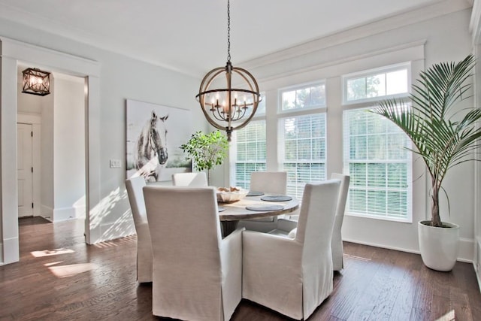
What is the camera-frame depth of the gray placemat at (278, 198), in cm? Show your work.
Edge pixels: (260, 198), (292, 198)
Actual size parallel to the image plane ≈ 32.8 cm
Apparent size = 292 - 260 = 32 px
Focal length ≈ 260 px
Distance = focal length × actual size / apparent size = 260 × 32.8 / 32 = 266.5 cm
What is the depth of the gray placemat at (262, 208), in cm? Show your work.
Edge pixels: (246, 209), (284, 207)
Actual size parallel to the image plane ≈ 31.5 cm
Apparent size = √((284 - 246)² + (209 - 207)²) = 38 px
Distance = focal length × actual size / apparent size = 260 × 31.5 / 38 = 215.5 cm
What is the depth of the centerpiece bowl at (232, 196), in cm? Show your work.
Edge pixels: (216, 193), (248, 192)
Actual size parallel to the image plane ≈ 30.3 cm
Apparent size = √((248 - 216)² + (193 - 192)²) = 32 px
Distance = focal length × actual size / apparent size = 260 × 30.3 / 32 = 246.2 cm
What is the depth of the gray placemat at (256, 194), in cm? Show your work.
Edge pixels: (246, 193), (264, 193)
Actual size parallel to the image plane ≈ 21.0 cm
Apparent size = 264 - 246 = 18 px
Distance = focal length × actual size / apparent size = 260 × 21.0 / 18 = 303.3 cm
